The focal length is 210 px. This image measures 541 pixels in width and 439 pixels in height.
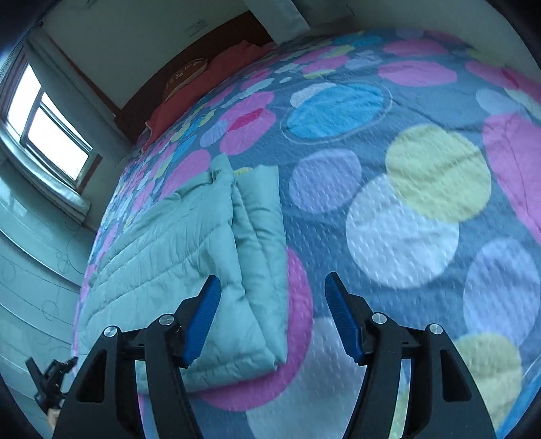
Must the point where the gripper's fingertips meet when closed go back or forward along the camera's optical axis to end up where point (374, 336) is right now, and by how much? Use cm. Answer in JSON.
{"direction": "back", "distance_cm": 6.5}

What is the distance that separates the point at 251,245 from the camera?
15.8cm

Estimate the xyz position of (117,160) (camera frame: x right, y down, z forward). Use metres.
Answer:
(-1.259, -0.537, 1.245)

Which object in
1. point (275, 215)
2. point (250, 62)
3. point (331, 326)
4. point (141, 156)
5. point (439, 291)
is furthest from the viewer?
point (141, 156)

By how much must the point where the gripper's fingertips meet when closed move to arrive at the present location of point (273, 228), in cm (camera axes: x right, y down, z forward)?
(-0.1, -3.5, 4.1)

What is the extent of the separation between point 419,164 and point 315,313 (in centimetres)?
14.8

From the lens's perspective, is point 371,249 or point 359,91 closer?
point 371,249

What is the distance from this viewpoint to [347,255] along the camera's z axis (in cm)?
14.5

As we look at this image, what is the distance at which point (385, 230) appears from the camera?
0.136 meters

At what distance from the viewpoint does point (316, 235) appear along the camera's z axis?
0.167 meters

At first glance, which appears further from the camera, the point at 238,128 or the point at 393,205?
the point at 238,128

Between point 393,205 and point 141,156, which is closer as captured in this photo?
point 393,205

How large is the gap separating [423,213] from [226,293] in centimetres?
15.1

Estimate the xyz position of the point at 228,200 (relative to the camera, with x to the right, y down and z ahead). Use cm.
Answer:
(-4.0, -2.3, 18.0)

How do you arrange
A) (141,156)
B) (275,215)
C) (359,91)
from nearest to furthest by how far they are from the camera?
(275,215) → (359,91) → (141,156)

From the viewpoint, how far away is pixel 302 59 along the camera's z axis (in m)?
0.460

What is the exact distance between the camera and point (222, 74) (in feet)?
2.967

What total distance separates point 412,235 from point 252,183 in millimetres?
148

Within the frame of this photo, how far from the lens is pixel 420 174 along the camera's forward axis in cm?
13.6

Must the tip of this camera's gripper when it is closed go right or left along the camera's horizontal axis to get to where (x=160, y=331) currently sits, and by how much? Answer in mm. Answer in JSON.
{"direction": "left", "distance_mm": 45}

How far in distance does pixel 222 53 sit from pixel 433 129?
4.744 feet

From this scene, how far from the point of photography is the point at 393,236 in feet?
0.428

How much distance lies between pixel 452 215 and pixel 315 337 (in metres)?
0.132

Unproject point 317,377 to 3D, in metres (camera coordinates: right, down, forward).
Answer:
(0.028, 0.099, 0.108)

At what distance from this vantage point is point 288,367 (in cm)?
12.1

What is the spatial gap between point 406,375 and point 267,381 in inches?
3.77

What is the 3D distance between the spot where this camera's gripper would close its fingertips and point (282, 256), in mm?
35
